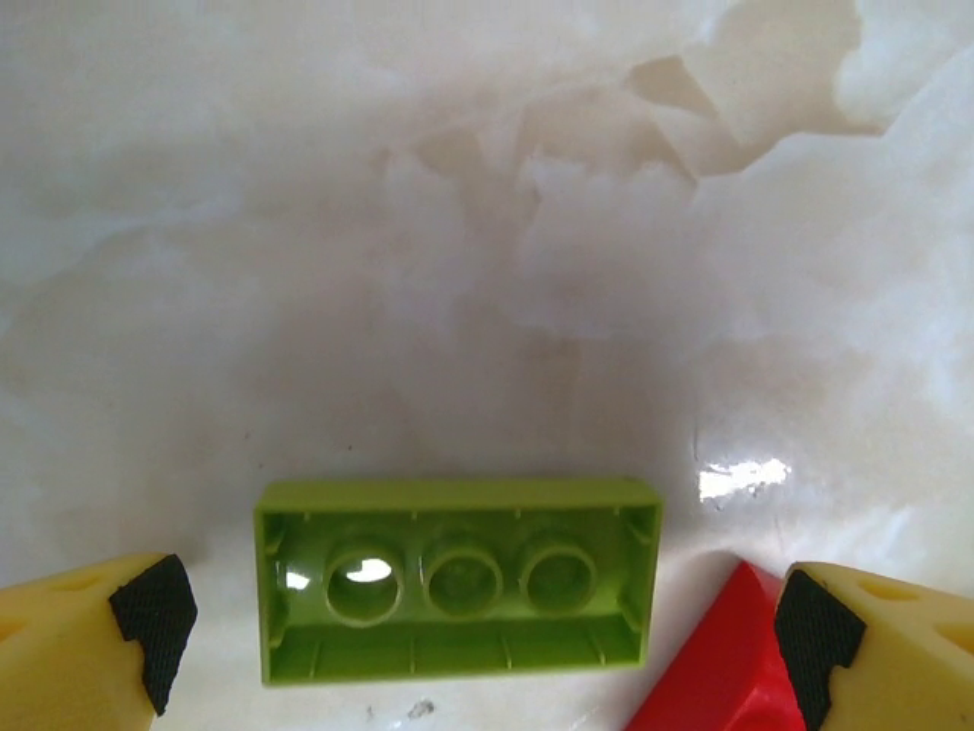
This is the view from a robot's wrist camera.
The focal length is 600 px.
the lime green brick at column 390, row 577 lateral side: Left
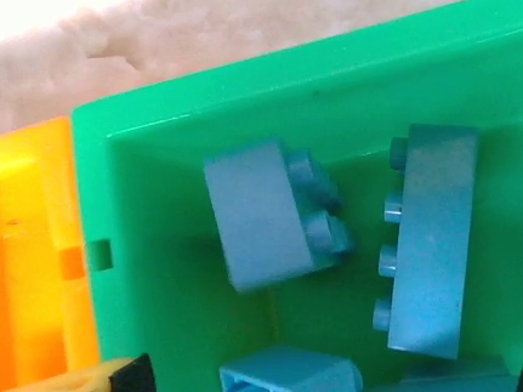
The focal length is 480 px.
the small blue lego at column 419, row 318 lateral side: Right
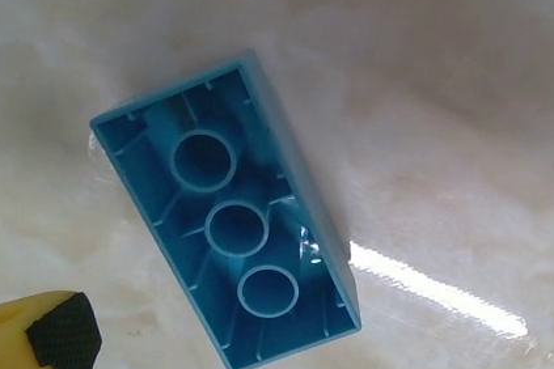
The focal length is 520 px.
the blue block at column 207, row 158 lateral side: Left
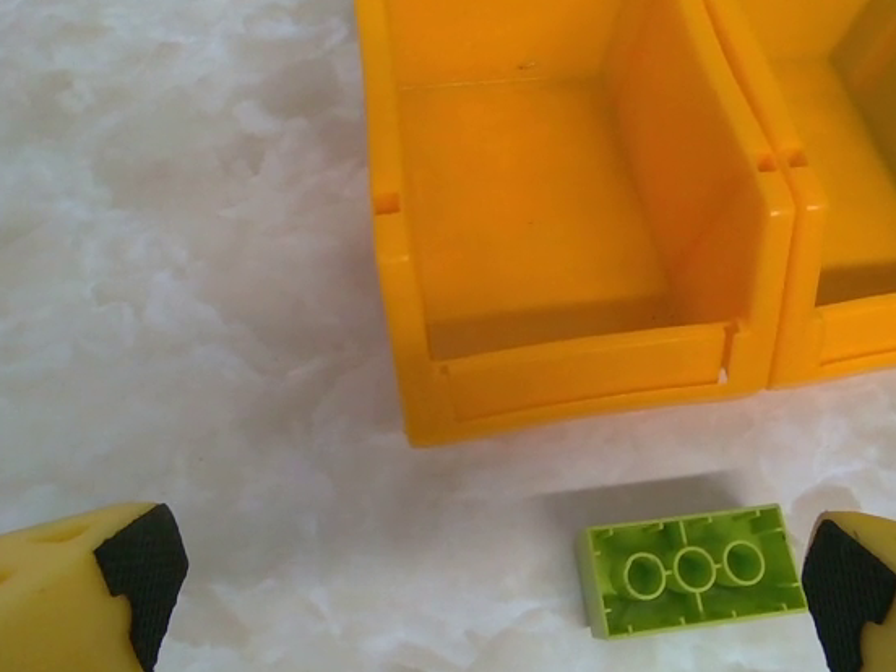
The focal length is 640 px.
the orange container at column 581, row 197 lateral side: Right
